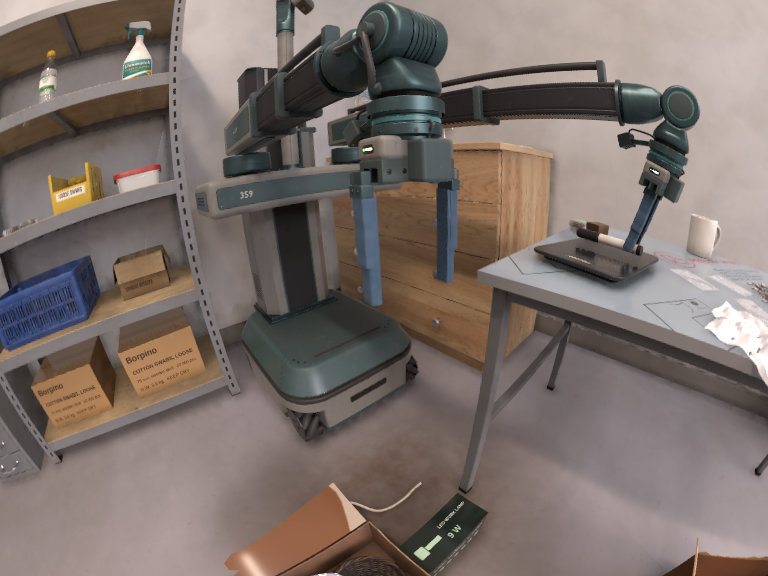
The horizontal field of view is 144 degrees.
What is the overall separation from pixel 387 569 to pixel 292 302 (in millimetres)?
877

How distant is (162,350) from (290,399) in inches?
21.22

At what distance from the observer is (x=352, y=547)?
19.10 inches

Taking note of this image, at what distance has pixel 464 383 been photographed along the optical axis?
1.062 meters

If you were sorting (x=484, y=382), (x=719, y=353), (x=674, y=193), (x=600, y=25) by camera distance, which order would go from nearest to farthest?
(x=719, y=353) < (x=674, y=193) < (x=484, y=382) < (x=600, y=25)

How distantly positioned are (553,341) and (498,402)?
0.320m

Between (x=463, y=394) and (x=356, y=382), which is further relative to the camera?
(x=463, y=394)

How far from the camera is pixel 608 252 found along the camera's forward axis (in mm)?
426

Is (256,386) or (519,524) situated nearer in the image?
(519,524)

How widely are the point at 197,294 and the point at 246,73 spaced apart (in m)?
0.734

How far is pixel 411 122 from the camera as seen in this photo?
0.220 metres

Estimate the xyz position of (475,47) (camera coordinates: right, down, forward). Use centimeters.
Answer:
(43.7, -114.7, 109.8)

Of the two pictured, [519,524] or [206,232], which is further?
[206,232]

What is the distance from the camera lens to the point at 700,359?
8.51 inches

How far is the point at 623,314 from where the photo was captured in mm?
271

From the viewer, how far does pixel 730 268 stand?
0.379 meters

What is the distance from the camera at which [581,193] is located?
3.322 ft

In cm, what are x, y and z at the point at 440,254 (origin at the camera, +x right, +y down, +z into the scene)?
(6.0, -3.6, 32.0)

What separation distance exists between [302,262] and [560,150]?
111.2 centimetres

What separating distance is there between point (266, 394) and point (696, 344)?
1195 mm

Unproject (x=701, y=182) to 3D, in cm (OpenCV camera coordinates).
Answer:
(111.4, -37.0, 60.7)

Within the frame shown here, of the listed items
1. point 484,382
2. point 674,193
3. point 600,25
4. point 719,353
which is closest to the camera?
point 719,353

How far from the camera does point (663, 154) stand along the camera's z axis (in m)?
0.273
